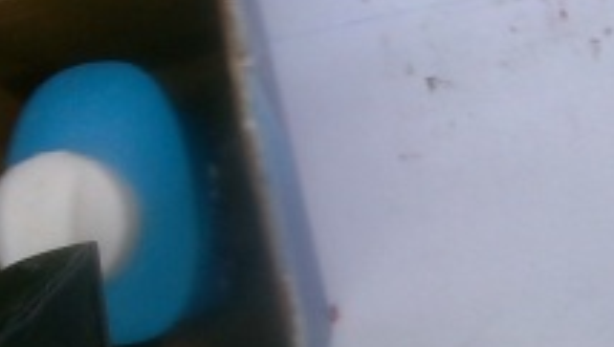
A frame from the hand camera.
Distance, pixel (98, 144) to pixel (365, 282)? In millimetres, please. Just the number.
199
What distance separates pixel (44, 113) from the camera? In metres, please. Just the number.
0.181
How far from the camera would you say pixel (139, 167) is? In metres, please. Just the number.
0.168
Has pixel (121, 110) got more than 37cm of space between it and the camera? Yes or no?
no
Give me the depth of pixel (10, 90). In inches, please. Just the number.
9.5
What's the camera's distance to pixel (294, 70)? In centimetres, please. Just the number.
34.3
